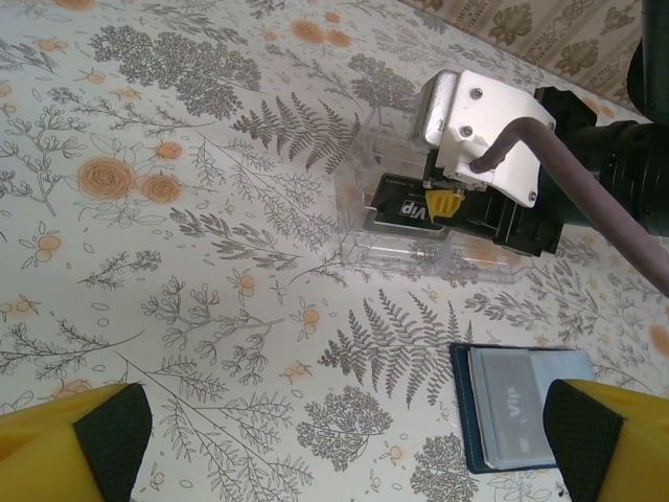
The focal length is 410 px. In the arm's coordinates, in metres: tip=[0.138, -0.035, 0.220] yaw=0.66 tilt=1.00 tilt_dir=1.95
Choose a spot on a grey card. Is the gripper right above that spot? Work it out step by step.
Grey card: pixel (518, 414)
Where the gripper would land: (221, 445)
Gap right in the image ~ 0.246 m
Gap up in the image ~ 0.025 m
Image right, in the arm's axes = (cos(yaw), sin(yaw)) = (cos(0.66), sin(0.66)) = (0.790, 0.613)
Image up, in the arm's axes = (-sin(yaw), cos(yaw)) = (-0.613, 0.790)
Move = gap right * image right + gap up * image up = 0.246 * (0.790, 0.613) + 0.025 * (-0.613, 0.790) = (0.179, 0.171) m
New position = tip + move = (0.138, -0.035) + (0.179, 0.171) = (0.317, 0.136) m
Distance to move = sqrt(0.179**2 + 0.171**2) = 0.248 m
Lined up (within 0.02 m)? 0.248 >= 0.02, so no
